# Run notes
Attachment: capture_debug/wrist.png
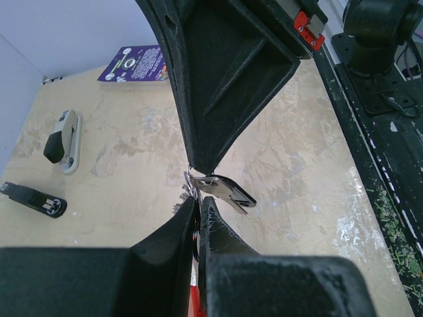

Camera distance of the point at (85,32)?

The depth is 26 inches.

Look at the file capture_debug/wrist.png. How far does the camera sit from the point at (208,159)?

I'd estimate 6 inches.

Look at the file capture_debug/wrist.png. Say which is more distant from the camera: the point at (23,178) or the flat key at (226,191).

the point at (23,178)

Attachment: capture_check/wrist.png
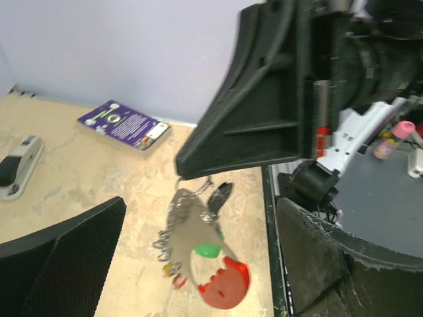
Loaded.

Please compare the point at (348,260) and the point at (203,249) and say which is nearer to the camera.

It's the point at (348,260).

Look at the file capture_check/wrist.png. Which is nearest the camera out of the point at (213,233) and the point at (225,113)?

The point at (225,113) is closer to the camera.

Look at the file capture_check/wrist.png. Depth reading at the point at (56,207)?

The point at (56,207) sits about 19 inches away.

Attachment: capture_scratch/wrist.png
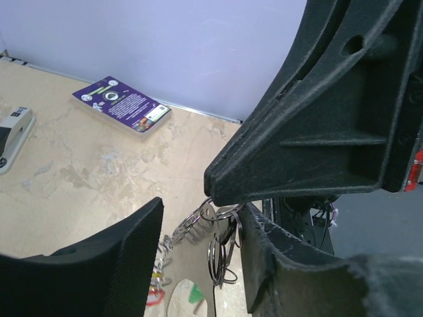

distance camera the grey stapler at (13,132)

19 inches.

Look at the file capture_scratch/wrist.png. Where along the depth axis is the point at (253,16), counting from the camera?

Looks like 22 inches.

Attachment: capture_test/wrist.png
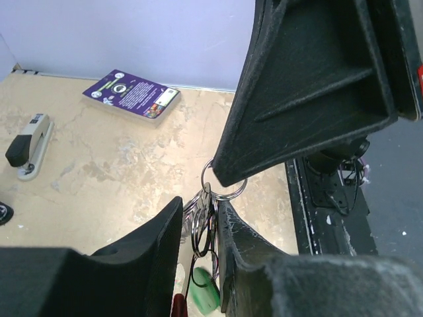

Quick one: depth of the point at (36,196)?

It's roughly 18 inches from the lens.

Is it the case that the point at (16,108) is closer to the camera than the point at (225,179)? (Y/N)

N

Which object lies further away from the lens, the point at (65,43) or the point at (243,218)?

The more distant is the point at (65,43).

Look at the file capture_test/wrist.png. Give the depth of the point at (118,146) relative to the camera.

That's 22 inches.

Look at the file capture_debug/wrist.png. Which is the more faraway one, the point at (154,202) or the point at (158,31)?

It would be the point at (154,202).

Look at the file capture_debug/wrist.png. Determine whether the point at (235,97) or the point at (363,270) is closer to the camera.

Pretty sure it's the point at (235,97).

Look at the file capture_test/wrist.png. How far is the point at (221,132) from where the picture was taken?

It's roughly 24 inches from the lens.

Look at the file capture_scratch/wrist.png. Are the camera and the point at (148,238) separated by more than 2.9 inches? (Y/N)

Y

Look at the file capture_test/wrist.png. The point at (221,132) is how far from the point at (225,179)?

They're about 19 inches apart.

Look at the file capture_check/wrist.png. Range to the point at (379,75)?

7 inches from the camera.

